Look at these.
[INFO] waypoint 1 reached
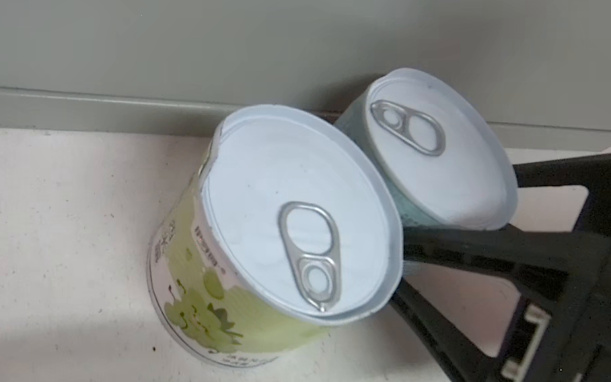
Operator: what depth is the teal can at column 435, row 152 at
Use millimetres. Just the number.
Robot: 204
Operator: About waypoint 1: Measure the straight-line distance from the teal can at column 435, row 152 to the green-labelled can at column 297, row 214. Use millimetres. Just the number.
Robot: 78
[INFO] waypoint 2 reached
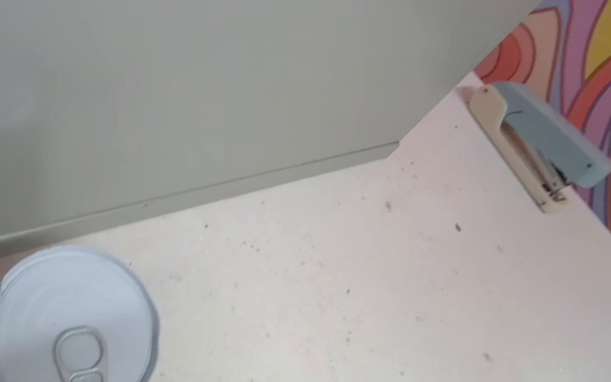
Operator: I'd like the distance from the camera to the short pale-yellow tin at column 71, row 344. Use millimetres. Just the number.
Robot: 168
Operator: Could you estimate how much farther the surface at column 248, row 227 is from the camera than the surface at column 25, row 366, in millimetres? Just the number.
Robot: 183
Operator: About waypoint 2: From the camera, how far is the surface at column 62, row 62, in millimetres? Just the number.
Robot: 154
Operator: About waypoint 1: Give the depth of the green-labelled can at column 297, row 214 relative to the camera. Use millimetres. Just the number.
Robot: 151
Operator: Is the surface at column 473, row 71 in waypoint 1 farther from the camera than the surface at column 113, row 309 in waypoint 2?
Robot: Yep
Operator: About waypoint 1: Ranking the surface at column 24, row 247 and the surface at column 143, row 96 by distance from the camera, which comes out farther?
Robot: surface at column 143, row 96
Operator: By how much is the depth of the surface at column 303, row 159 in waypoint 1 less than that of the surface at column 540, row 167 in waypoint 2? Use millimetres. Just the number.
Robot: 425
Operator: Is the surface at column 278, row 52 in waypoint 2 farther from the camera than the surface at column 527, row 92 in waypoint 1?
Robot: Nope
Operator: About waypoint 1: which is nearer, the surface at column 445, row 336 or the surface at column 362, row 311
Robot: surface at column 362, row 311
